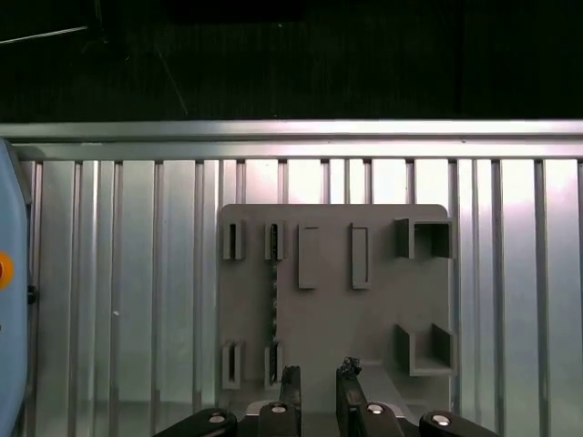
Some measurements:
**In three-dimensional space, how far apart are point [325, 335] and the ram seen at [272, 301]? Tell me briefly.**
Measured in 3D, the distance from point [325, 335] to the ram seen at [272, 301] is 2.2 inches.

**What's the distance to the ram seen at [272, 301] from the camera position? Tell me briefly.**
The ram seen at [272, 301] appears at a camera distance of 13.0 inches.

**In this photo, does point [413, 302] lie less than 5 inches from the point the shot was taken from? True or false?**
False

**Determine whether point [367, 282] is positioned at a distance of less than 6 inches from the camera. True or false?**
False

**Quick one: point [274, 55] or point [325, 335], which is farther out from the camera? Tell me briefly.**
Out of point [325, 335] and point [274, 55], the one further from the camera is point [274, 55].

